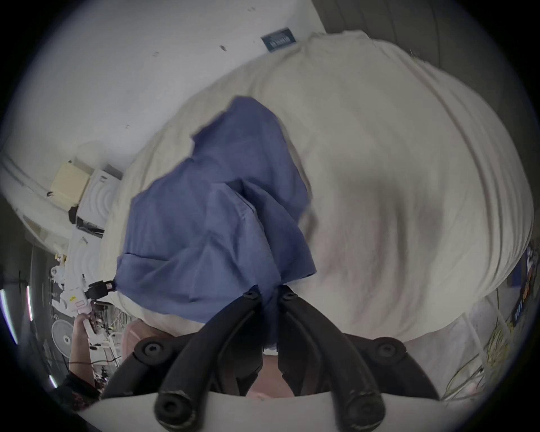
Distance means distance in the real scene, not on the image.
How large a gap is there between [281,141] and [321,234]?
0.144 meters

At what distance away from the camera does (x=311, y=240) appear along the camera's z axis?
16.2cm

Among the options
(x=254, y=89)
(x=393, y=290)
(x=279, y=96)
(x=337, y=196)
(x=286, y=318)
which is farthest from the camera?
(x=254, y=89)

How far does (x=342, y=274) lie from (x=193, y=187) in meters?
0.280

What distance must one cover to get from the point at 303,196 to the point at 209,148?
0.746 ft

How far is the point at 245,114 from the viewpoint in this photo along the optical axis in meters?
0.284

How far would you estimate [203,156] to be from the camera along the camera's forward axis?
0.960 ft

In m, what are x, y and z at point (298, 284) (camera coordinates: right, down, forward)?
(0.029, 0.070, 0.153)

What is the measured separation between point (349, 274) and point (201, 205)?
0.786ft

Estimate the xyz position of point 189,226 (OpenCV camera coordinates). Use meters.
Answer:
(-0.141, 0.018, 0.256)

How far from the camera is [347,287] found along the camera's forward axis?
0.131 meters

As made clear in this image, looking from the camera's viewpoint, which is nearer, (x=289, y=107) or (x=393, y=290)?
(x=393, y=290)

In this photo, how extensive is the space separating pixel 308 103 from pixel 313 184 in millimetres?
167

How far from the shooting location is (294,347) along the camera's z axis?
2.44 inches

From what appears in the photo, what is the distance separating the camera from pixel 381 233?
0.130 meters

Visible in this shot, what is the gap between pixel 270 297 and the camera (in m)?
0.096

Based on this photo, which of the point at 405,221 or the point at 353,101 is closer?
the point at 405,221

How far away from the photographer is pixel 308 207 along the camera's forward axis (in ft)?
0.578

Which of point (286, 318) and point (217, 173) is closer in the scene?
point (286, 318)

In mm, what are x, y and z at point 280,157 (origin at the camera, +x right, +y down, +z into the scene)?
(14, -80, 207)

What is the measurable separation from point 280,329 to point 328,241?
0.331ft

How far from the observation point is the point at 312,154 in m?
0.197

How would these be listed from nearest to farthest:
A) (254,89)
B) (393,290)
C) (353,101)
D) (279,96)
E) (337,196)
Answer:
(393,290) < (337,196) < (353,101) < (279,96) < (254,89)
